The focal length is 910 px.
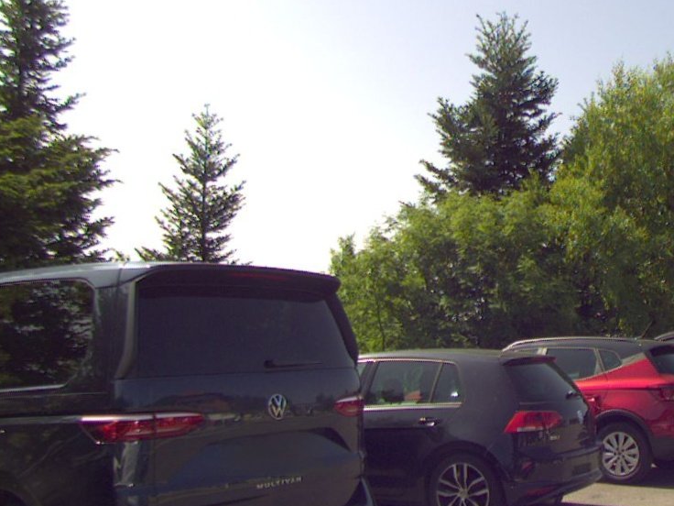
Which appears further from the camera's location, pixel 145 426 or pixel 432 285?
pixel 432 285

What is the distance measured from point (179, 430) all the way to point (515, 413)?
3236 mm

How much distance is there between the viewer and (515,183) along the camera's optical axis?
21.9 meters

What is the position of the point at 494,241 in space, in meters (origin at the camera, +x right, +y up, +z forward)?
(3.19, 0.24, 18.18)

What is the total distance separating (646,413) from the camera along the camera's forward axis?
29.6ft

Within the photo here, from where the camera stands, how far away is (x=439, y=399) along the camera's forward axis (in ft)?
23.6

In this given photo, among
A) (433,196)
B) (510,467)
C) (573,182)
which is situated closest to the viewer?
(510,467)

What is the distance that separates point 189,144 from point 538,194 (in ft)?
27.0

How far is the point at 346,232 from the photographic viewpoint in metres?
25.2

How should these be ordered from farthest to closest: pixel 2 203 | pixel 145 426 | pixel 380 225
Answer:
pixel 380 225, pixel 2 203, pixel 145 426

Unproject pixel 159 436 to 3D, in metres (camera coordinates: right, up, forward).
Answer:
(-0.82, -0.83, 4.35)

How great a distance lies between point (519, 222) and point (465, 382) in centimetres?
1254

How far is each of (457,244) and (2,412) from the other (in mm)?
15973

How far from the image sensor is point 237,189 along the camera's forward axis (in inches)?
858

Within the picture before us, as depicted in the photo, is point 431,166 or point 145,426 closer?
point 145,426

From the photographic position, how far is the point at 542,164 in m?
22.3

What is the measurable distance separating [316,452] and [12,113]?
14554mm

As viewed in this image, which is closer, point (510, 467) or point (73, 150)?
point (510, 467)

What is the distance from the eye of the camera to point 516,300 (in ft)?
58.4

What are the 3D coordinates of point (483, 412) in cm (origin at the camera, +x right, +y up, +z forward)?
(114, -119, 696)

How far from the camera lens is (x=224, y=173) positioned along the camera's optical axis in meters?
22.5

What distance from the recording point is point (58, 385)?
4.67 meters

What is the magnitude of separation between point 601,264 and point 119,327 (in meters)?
15.5
